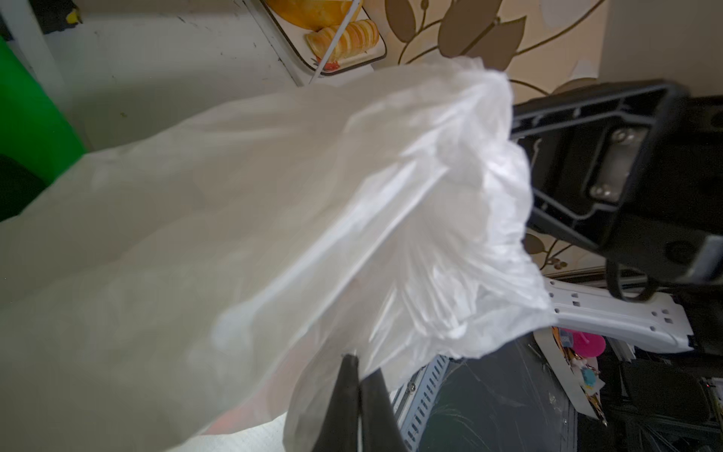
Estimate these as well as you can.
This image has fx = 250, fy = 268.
What depth would a depth sensor at the camera report for the surface at (x=87, y=71)?
Answer: about 256 mm
Say the depth of the surface at (x=95, y=115).
Answer: about 250 mm
For this image, is the surface at (x=165, y=61) less than 570 mm away from the camera?
Answer: yes
